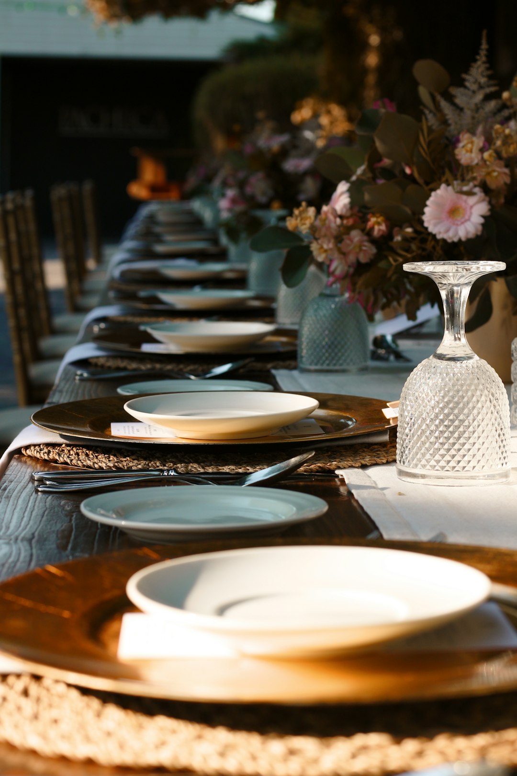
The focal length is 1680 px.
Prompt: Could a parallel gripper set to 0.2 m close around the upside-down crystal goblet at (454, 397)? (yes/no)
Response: yes

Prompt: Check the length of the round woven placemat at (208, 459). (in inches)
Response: 12.1 in

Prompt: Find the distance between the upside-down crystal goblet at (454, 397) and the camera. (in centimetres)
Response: 133.2 cm

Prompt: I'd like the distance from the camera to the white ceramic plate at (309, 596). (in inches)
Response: 39.3 in

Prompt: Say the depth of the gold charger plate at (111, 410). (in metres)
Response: 1.528 m

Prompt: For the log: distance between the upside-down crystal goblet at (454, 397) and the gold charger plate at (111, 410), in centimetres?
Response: 34.9 cm

